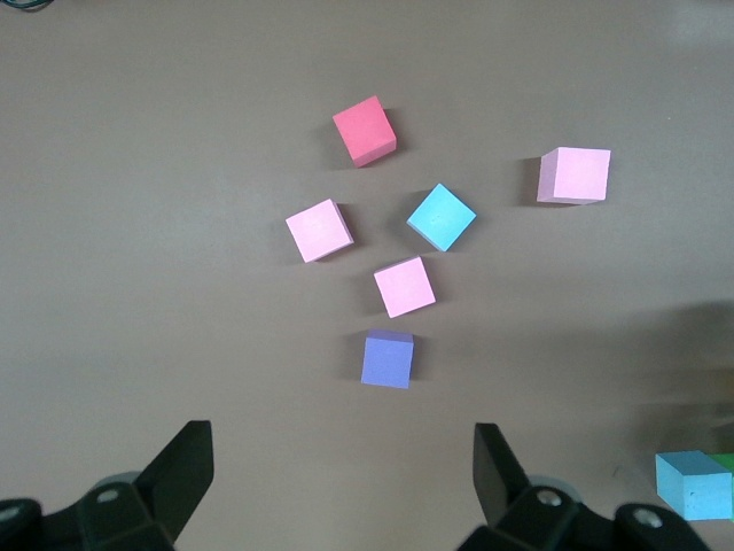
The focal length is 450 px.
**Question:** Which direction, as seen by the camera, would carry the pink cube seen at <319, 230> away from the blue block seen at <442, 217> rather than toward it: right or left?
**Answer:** Left.

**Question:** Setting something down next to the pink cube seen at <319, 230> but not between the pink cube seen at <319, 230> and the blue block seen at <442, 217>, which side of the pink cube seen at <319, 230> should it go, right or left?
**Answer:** Left.

